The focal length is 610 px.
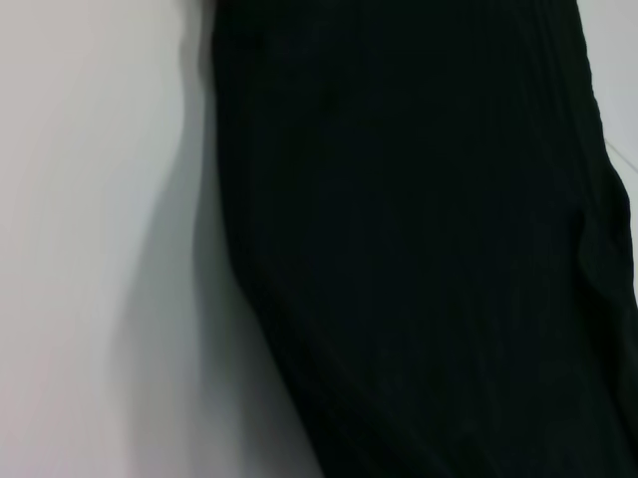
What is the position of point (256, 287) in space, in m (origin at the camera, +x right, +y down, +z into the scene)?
(-0.021, 0.017, 0.231)

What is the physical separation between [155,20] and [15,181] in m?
0.090

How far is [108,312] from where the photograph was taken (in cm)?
18.7

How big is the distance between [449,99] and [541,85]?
17.9cm

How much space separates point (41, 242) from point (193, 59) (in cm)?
10.1

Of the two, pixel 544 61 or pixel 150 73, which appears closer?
pixel 150 73

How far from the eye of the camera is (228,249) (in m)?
0.229

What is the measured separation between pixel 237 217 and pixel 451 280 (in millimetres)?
151

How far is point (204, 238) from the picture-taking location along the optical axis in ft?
0.728

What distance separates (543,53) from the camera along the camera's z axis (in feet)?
1.828

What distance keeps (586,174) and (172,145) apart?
446 millimetres

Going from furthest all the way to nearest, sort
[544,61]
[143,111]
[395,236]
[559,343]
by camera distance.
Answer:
[544,61] → [559,343] → [395,236] → [143,111]

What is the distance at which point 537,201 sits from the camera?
455 millimetres

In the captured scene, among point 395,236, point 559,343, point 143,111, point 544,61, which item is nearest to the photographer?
point 143,111

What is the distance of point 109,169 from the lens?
20.0 cm

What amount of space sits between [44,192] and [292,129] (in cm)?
12.1

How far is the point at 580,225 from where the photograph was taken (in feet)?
1.668

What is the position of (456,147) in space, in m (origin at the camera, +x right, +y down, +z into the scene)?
(0.091, -0.060, 0.386)

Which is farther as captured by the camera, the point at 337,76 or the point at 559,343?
the point at 559,343

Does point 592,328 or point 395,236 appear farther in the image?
point 592,328

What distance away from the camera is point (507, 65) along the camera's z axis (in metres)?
0.486

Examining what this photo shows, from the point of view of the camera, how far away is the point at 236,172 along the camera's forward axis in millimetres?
242

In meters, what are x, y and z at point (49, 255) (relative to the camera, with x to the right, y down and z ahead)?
(-0.077, 0.004, 0.179)
